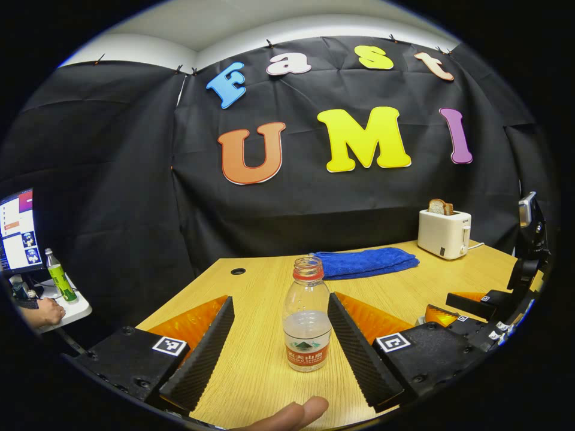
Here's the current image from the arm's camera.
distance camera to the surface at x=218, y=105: 0.72 m
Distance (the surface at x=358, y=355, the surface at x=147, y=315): 0.85 m
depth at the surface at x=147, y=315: 0.52 m
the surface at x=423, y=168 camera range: 0.59 m
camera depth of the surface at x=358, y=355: 0.07 m
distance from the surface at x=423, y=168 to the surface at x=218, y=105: 0.93 m
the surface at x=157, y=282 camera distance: 0.59 m
